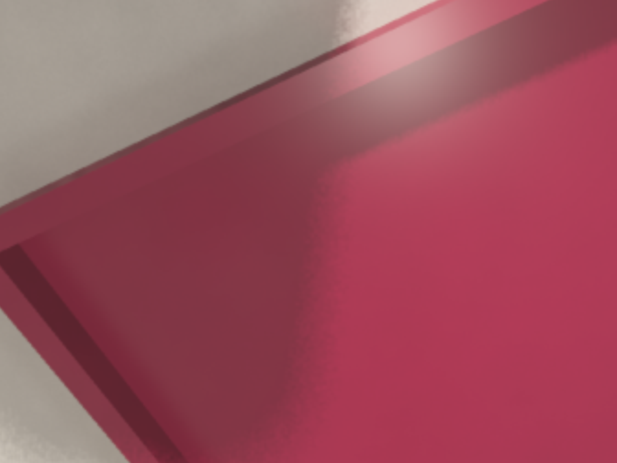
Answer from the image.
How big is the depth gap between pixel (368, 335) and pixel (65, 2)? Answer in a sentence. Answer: Along the optical axis, pixel (368, 335) is offset behind pixel (65, 2) by 0.022 m.
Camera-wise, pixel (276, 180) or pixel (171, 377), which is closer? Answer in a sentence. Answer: Comparing how far pixel (276, 180) and pixel (171, 377) are from the camera, the nearer is pixel (276, 180).
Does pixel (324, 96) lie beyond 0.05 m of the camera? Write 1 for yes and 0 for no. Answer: 1
